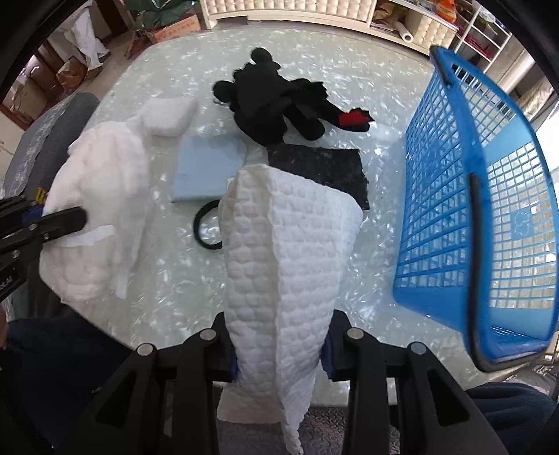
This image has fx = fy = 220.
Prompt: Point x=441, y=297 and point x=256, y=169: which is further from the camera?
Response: point x=441, y=297

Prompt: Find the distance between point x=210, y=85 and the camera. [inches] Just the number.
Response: 8.2

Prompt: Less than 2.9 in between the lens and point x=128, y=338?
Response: no

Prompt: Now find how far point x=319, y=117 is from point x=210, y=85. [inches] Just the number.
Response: 6.0

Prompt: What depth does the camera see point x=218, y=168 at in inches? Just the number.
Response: 7.0

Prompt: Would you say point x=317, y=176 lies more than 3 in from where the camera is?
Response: yes

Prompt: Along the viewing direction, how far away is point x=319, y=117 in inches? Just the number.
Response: 6.6

